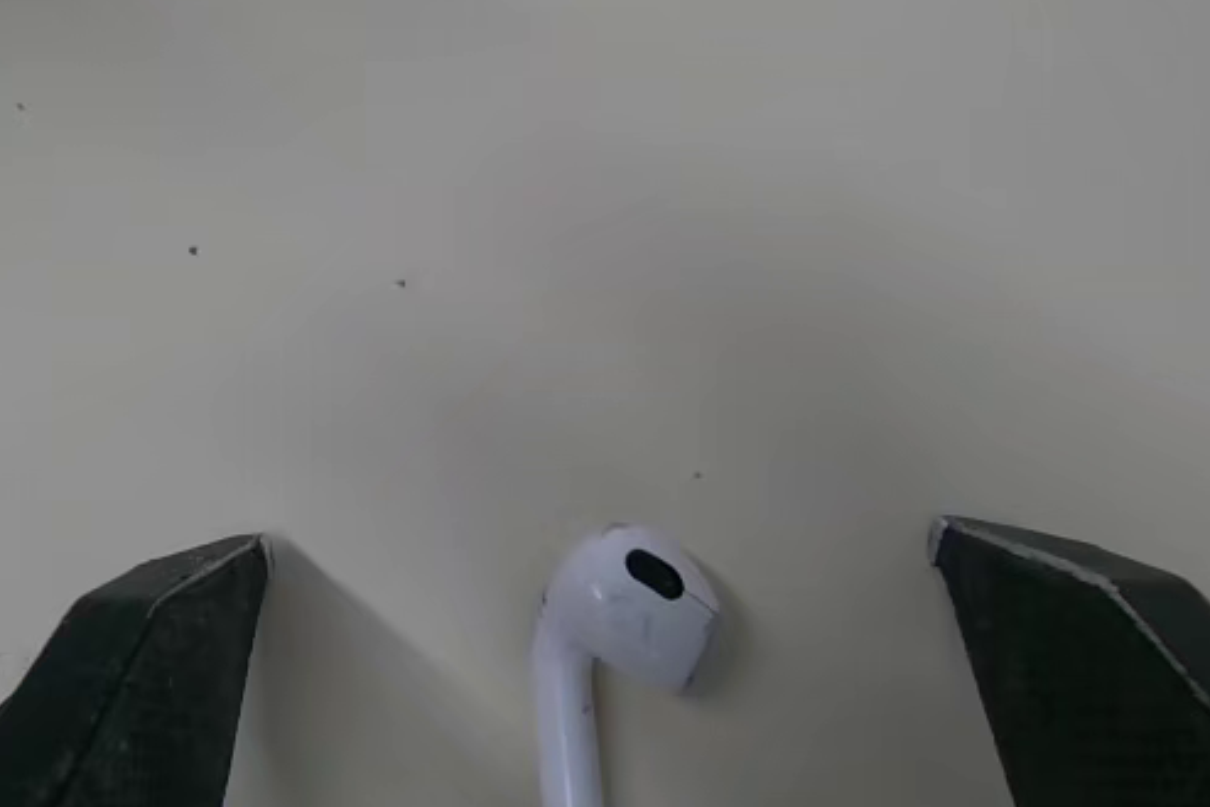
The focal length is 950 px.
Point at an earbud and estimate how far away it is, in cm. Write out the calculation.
Position in the image: (629, 602)
Edge pixels: (541, 791), (666, 541)
Apparent size = sqrt((666 - 541)**2 + (791 - 541)**2) = 280 px
Actual size ~ 3.0 cm
Depth = focal length * actual size / apparent size = 950 * 3.0 / 280 = 10.2 cm
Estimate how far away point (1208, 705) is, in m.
0.063
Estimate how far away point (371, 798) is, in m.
0.102
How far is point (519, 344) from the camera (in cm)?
11.1
